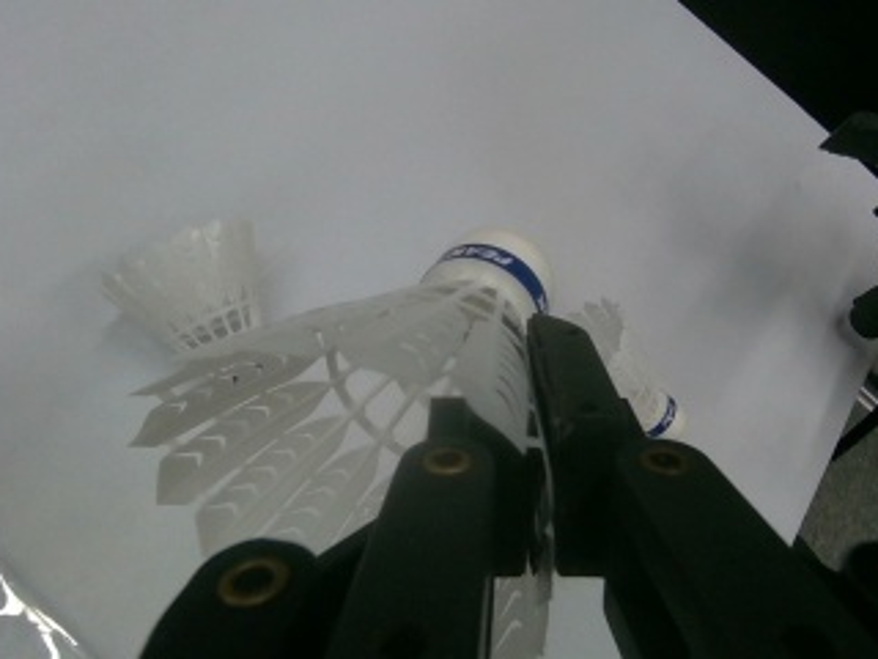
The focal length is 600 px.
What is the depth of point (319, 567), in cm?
6.2
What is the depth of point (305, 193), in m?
0.310
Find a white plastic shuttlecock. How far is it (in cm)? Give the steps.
Pixel: (182, 286)
Endpoints: (170, 237), (208, 340)
Apparent size = √((208 − 170)² + (340 − 237)²) = 110 px
Real size ≈ 4.1 cm
Distance = focal length × real size / apparent size = 600 × 4.1 / 110 = 22.4 cm
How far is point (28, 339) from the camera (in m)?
0.243
